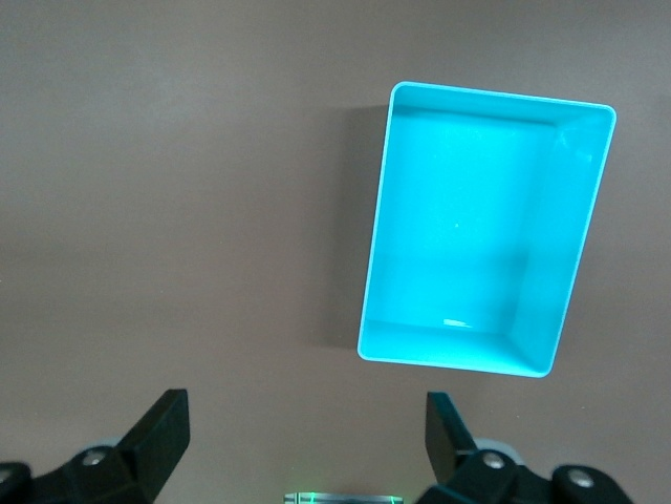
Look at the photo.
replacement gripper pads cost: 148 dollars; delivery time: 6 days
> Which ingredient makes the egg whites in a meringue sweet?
Sugar
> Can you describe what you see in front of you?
I see an empty, bright blue rectangular container on a plain grey-brown surface, with my two black gripper fingers at the bottom of the view.
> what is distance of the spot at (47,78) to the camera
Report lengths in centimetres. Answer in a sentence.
Relative to the camera, the spot at (47,78) sits at a depth of 51.3 cm.
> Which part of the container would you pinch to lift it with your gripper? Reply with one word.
Rim
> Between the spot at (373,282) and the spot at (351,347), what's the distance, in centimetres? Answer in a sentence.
The spot at (373,282) and the spot at (351,347) are 10.2 cm apart.
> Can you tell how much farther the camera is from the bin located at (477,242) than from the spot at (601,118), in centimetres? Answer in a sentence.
The camera's distance to the bin located at (477,242) is greater than its distance to the spot at (601,118) by 12.6 cm.
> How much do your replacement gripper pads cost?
148 dollars
